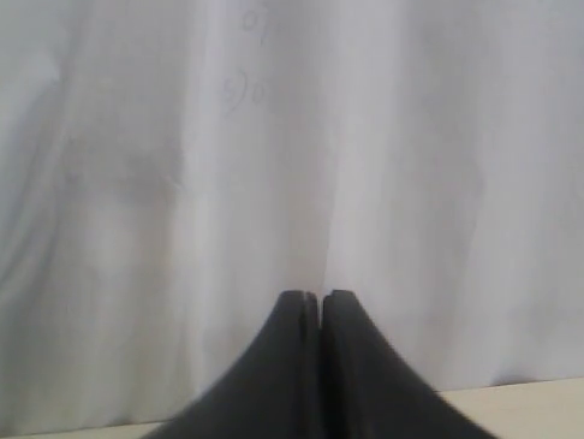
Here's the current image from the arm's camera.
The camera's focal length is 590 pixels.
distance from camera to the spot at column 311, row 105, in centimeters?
roughly 63.1 centimeters
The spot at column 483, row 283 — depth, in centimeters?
roughly 76.9 centimeters
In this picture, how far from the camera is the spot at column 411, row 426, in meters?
roughly 0.068 meters
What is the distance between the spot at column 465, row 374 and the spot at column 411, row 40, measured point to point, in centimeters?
roughly 46.7 centimeters
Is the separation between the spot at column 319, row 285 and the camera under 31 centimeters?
no
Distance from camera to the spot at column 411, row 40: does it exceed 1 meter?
no
